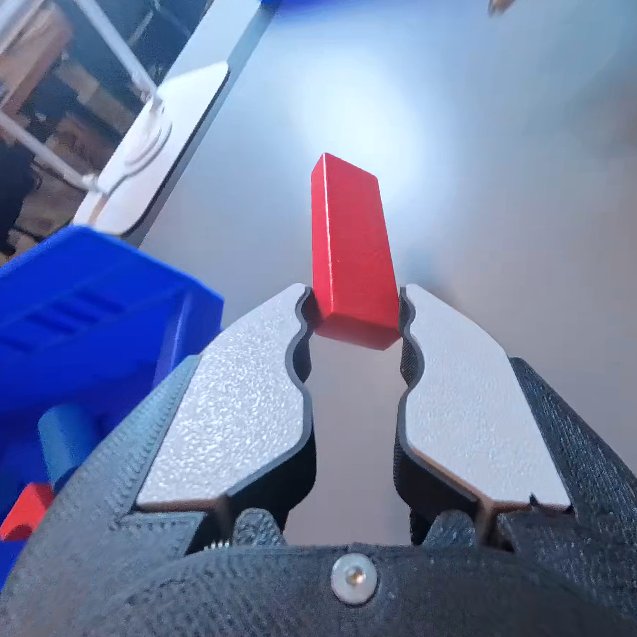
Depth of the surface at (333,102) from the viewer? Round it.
About 30 centimeters.
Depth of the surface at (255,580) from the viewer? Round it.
About 5 centimeters.
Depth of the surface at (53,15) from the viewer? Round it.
About 146 centimeters.
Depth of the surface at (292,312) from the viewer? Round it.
About 11 centimeters.
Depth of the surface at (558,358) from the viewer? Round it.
About 14 centimeters.
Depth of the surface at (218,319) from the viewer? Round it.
About 22 centimeters.
